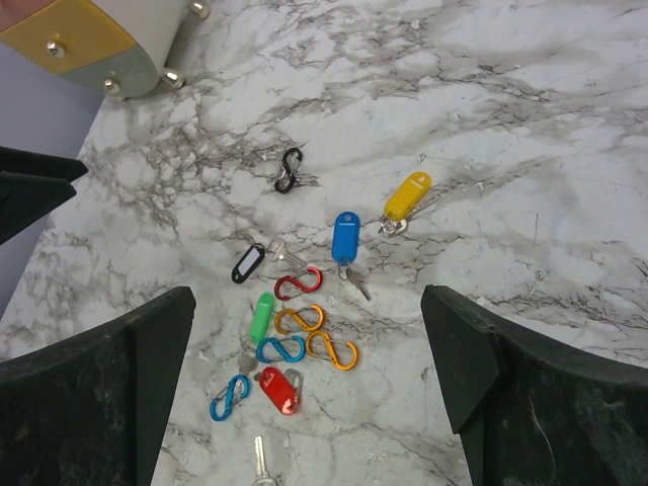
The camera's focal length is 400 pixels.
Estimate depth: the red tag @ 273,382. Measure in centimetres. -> 34.5
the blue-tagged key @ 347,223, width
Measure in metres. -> 0.023
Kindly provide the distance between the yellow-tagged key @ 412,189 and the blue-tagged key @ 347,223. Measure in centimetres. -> 6.3
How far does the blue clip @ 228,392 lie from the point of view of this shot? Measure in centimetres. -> 36.7
